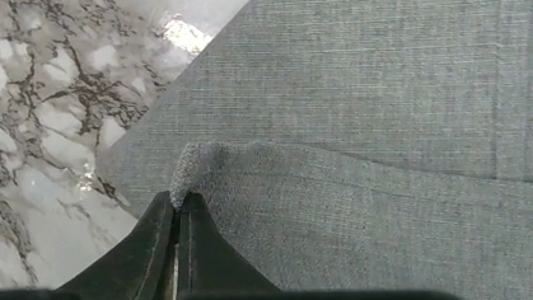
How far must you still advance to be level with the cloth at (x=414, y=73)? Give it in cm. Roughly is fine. approximately 6 cm
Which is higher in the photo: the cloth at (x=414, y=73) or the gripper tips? the cloth at (x=414, y=73)
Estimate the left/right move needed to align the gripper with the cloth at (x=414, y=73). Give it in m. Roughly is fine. right by 0.09 m
